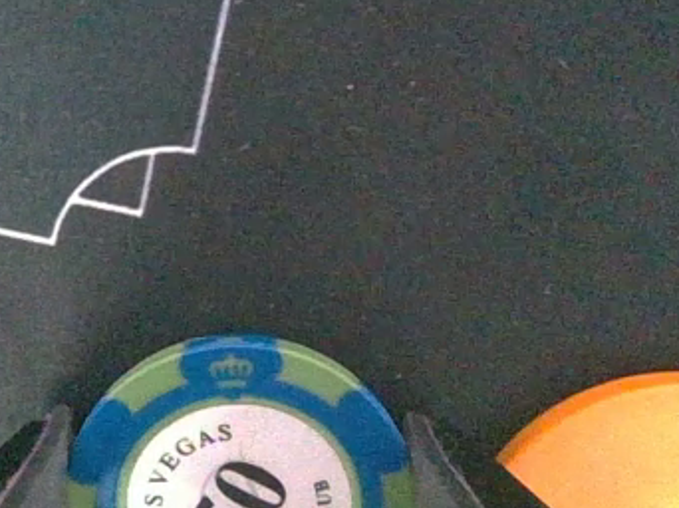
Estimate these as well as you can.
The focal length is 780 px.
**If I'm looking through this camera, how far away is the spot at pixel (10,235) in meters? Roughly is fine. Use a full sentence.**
Looking through the camera, the spot at pixel (10,235) is about 0.09 metres away.

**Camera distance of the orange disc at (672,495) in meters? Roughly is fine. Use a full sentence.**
From the lens, the orange disc at (672,495) is about 0.10 metres away.

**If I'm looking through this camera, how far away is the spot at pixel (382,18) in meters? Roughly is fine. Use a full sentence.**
The distance between the lens and the spot at pixel (382,18) is 0.08 metres.

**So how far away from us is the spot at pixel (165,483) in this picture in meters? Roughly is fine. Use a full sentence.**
The camera is separated from the spot at pixel (165,483) by 0.09 metres.

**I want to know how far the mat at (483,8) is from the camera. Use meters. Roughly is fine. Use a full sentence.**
The distance from the camera to the mat at (483,8) comes out to 0.09 metres.

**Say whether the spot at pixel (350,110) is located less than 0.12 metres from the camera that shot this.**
Yes.

